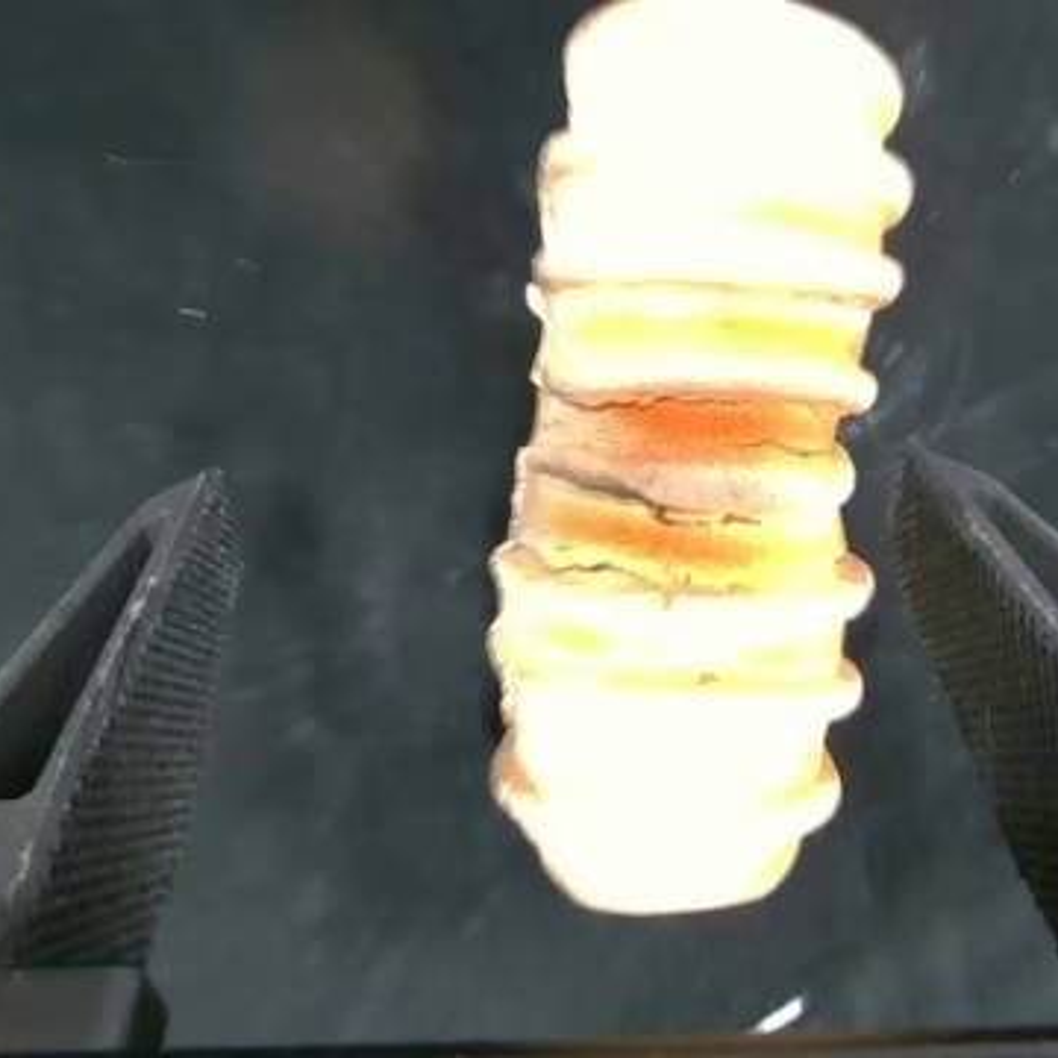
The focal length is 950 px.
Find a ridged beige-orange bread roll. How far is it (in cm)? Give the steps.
Location: (683, 577)
Edges: (530, 440), (849, 470)
Size in pixels = √((849 - 530)² + (470 - 440)²) = 320 px
True size ≈ 4.7 cm
Depth = focal length × true size / size in pixels = 950 × 4.7 / 320 = 14.0 cm
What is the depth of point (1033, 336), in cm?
20.4
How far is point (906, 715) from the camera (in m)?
0.211
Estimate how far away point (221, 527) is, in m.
0.125
